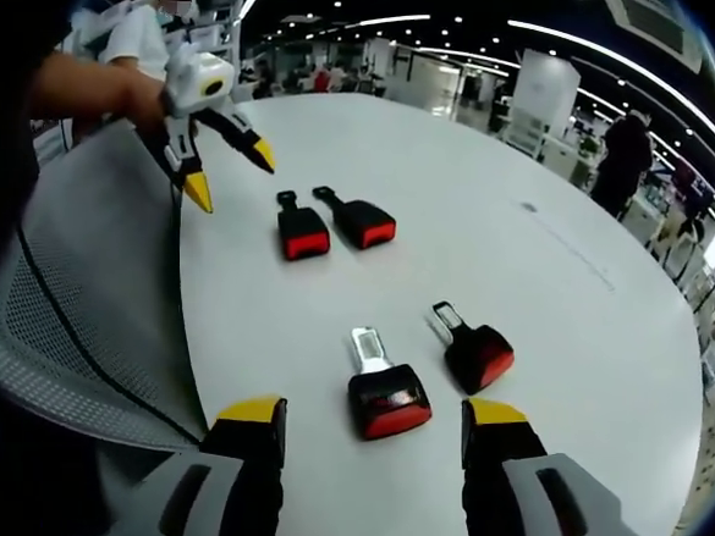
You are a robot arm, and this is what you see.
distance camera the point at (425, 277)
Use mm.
278
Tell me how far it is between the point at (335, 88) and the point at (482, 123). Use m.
3.015
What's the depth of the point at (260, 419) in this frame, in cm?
8.1
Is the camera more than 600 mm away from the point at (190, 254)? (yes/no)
No.
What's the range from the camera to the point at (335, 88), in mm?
4410
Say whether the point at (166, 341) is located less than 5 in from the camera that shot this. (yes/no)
No.
